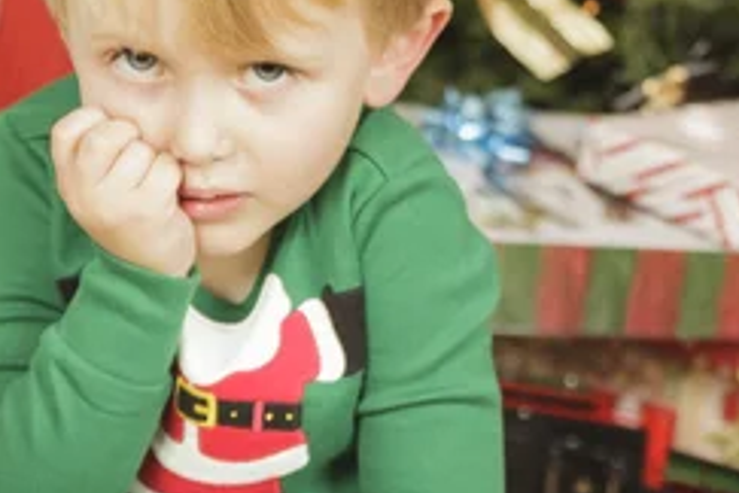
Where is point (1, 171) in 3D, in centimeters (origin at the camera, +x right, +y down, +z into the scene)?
(-20, -4, 98)

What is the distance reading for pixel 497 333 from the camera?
1.59 metres

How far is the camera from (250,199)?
0.86 m

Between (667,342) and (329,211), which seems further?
(667,342)

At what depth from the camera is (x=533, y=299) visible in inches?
60.9

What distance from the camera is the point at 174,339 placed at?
2.87 ft

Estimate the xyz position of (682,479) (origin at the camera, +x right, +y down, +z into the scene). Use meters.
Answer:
(0.31, 0.23, 1.74)

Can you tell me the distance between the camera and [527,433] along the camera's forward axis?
1619mm

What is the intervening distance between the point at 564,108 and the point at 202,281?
40.8 inches

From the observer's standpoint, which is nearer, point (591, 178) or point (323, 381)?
point (323, 381)

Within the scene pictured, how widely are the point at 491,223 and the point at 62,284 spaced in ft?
2.05

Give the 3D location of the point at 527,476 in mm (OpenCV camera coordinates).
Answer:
(147, 214, 1627)

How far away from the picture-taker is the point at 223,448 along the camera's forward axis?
37.7 inches

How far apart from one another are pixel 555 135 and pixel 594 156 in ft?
0.45

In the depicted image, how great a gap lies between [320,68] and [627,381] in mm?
894

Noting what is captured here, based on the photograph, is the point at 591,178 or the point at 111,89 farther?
the point at 591,178

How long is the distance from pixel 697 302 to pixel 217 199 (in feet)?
2.61

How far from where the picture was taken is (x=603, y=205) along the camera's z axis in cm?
161

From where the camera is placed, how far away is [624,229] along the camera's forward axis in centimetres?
156

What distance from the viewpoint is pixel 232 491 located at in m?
0.97

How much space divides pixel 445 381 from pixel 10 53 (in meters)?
0.75
